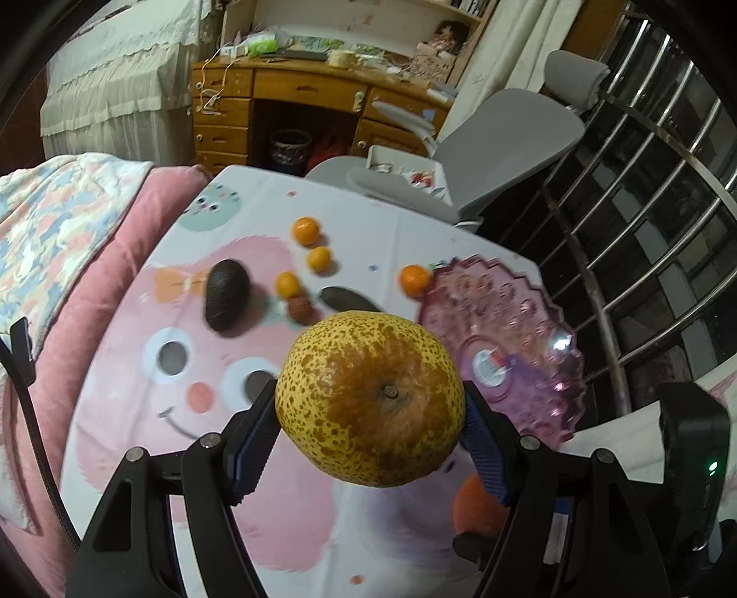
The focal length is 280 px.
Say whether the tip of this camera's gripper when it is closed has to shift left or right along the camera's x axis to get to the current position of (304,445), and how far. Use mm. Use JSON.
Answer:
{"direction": "left", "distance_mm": 20}

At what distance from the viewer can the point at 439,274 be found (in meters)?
0.328

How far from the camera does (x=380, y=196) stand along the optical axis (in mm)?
480

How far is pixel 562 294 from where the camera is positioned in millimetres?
570

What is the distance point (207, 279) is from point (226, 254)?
0.087 meters

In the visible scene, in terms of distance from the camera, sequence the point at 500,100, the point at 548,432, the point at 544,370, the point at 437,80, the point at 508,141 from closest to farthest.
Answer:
the point at 548,432 < the point at 544,370 < the point at 508,141 < the point at 500,100 < the point at 437,80

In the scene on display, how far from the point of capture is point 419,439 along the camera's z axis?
0.077m

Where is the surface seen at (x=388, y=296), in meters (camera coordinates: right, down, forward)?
(0.030, -0.022, 0.382)

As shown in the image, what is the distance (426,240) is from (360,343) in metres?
0.411

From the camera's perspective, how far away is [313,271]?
0.371 meters

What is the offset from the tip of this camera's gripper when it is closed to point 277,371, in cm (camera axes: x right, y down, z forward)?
(-9.6, 3.0, 16.3)

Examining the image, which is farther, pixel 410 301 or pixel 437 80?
pixel 437 80

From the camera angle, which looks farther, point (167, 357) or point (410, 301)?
point (410, 301)

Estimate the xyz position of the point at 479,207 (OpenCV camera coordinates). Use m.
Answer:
(0.260, -0.241, 0.585)

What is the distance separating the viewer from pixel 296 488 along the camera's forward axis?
0.235 m

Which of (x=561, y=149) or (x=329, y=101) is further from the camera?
(x=329, y=101)

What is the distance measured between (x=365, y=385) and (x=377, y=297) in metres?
0.299

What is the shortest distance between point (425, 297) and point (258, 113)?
4.303 ft

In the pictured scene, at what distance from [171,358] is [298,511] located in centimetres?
21.5

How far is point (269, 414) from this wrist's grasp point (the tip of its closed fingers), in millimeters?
52

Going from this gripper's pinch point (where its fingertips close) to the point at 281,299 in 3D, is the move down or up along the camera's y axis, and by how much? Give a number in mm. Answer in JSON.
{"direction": "up", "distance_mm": 51}

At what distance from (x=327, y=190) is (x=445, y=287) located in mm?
279

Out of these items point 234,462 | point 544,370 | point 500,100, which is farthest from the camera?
point 500,100

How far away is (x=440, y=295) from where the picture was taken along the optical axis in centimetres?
33.6

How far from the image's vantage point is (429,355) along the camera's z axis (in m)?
0.092

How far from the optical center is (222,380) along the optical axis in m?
0.271

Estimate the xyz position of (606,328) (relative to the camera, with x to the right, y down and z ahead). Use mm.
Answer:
(475, 32, 411)
